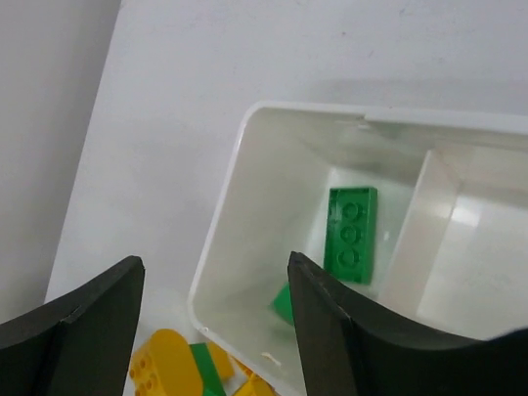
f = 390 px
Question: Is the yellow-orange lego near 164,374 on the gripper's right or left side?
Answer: Left

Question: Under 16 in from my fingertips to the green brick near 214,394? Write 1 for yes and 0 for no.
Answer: 1

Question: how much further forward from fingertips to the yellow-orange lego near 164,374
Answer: About 0.9 cm

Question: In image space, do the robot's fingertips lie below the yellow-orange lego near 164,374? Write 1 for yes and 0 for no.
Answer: 0

